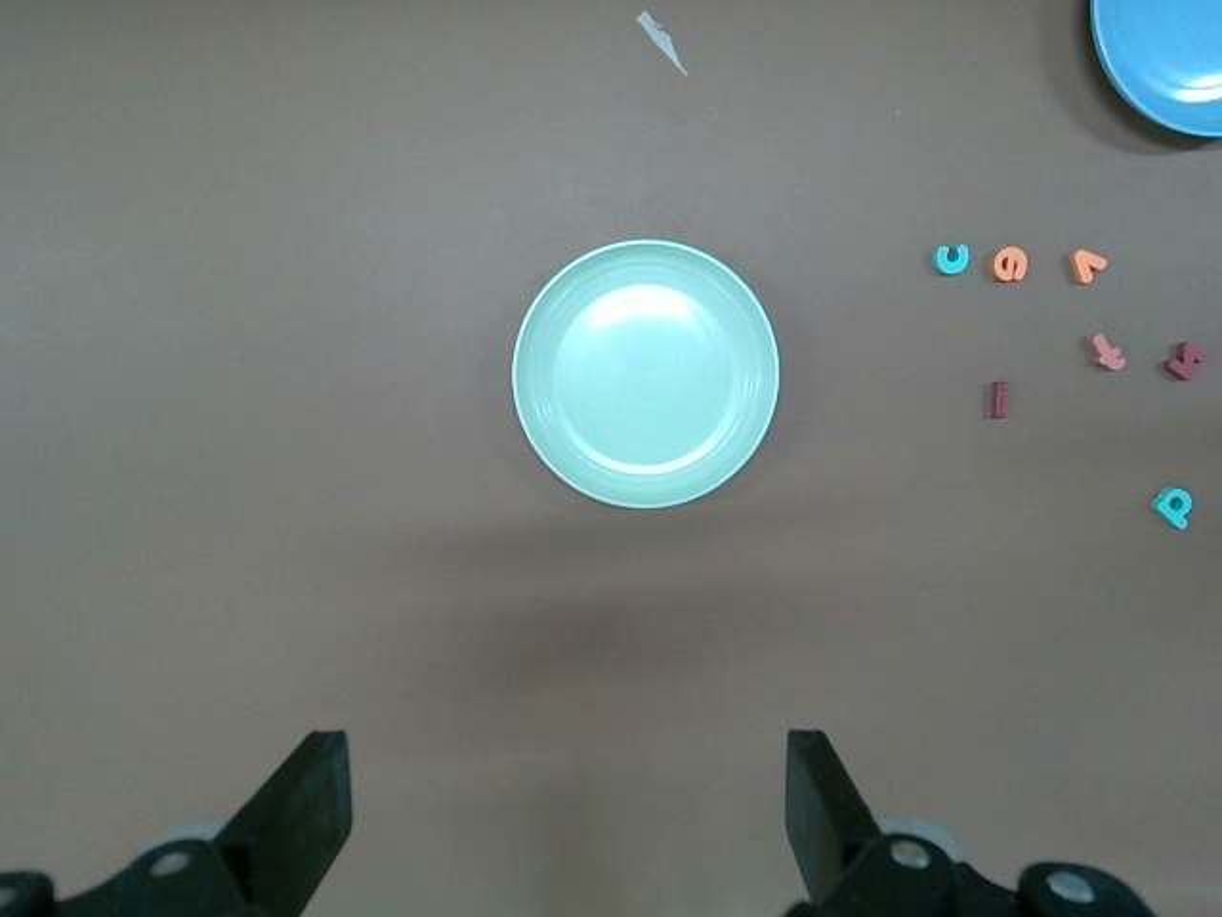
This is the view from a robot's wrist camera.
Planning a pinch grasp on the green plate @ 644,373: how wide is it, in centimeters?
About 20 centimeters
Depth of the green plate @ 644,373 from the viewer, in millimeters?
About 566 millimeters
